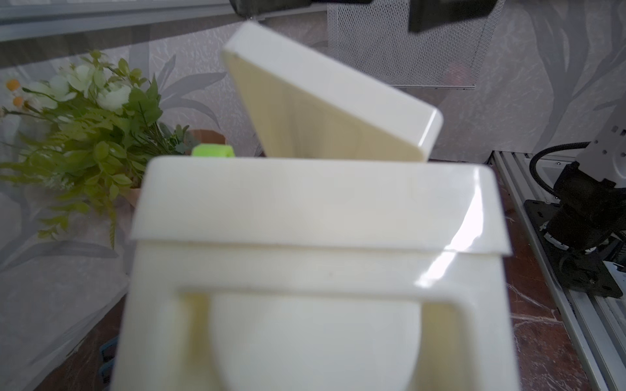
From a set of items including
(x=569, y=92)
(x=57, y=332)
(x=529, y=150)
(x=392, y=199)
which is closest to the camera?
(x=392, y=199)

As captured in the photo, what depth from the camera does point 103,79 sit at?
0.886 ft

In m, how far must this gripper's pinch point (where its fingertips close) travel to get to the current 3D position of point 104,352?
0.439

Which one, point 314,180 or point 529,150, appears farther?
point 529,150

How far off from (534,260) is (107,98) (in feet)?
2.301

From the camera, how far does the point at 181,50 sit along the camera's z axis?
496 mm

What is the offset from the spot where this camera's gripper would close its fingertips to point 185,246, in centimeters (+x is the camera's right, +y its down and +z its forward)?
(-2.8, -4.0, -4.7)

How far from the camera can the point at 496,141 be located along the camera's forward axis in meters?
0.641

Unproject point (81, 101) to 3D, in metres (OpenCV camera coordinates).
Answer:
(-0.278, -0.106, 0.264)

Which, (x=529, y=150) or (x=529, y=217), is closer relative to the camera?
(x=529, y=217)

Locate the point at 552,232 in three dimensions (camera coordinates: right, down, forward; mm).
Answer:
(441, 65, 400)

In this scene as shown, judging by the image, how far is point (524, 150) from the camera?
633 millimetres

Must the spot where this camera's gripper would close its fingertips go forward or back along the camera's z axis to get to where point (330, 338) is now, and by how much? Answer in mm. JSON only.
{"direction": "back", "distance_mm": 51}

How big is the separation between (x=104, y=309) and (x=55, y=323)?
5.9 cm

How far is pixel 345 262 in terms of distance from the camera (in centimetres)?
4.5

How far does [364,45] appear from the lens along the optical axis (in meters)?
0.614

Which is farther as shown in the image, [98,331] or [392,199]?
[98,331]

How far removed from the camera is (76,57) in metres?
0.340

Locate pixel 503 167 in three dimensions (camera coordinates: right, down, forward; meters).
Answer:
(0.519, -0.068, 0.593)

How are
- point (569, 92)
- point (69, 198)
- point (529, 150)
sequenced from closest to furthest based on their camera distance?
point (69, 198)
point (569, 92)
point (529, 150)

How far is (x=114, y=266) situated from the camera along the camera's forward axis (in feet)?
1.403

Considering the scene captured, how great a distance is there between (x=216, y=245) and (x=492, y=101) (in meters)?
0.786

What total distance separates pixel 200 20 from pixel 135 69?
0.258 meters

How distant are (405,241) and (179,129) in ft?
1.736

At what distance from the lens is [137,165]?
1.057 ft

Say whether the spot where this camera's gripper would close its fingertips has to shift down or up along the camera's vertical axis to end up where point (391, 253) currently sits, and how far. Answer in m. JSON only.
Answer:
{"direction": "up", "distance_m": 0.039}

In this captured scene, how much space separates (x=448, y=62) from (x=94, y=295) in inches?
36.40
